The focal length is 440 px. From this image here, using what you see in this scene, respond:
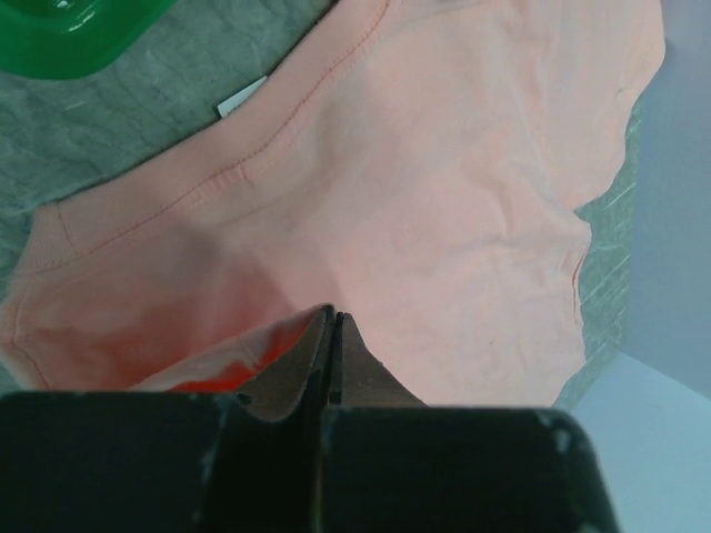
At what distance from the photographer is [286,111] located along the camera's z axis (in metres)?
0.191

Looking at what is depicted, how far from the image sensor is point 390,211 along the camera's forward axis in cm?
26.1

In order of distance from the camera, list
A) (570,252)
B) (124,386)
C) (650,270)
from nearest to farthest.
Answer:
1. (124,386)
2. (570,252)
3. (650,270)

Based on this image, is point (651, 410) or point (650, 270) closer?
point (650, 270)

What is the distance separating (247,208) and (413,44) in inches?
4.60

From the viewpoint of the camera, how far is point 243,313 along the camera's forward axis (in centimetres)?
22.4

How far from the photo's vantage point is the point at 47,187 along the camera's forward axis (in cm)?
14.9

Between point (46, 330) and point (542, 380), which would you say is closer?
point (46, 330)

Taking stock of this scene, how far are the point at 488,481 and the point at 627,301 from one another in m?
0.810

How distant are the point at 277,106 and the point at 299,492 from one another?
0.536ft

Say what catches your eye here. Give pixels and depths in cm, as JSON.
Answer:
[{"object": "pinched cloth", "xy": [223, 360], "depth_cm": 18.5}]

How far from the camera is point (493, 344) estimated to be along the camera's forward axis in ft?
1.459

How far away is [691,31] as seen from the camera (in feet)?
1.112

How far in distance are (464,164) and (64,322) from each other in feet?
0.778

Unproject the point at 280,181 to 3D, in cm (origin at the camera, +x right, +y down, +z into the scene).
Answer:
(-3.5, -4.1, 20.5)

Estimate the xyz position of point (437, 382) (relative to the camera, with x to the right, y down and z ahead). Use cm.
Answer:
(7.7, 10.5, 40.3)

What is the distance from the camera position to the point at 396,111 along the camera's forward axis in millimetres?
229

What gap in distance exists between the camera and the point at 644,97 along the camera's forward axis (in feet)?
1.335
